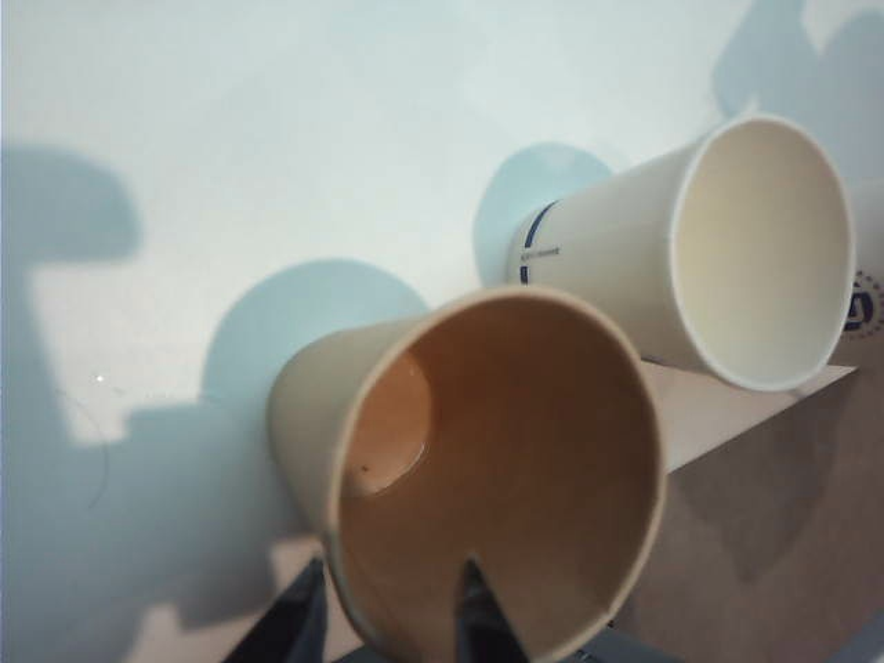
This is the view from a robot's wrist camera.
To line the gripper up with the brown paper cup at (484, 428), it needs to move 1.7 centimeters right.
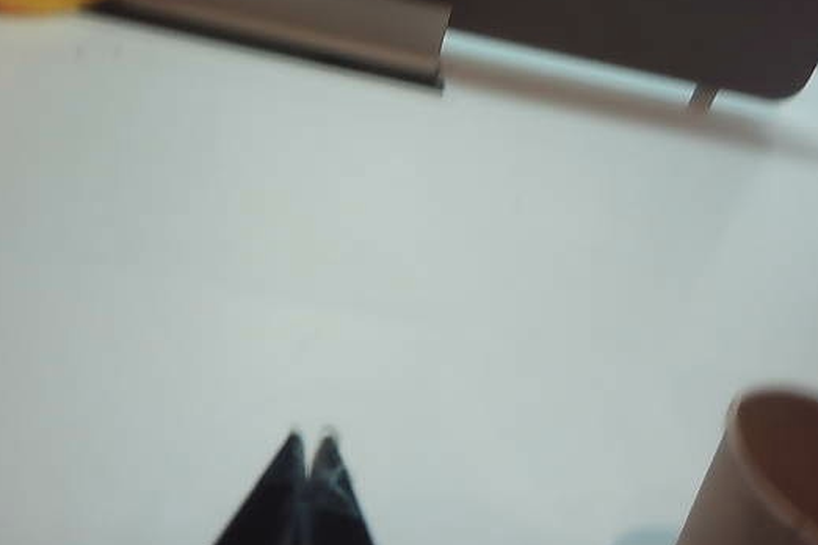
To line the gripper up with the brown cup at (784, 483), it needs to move 15.4 centimeters right.
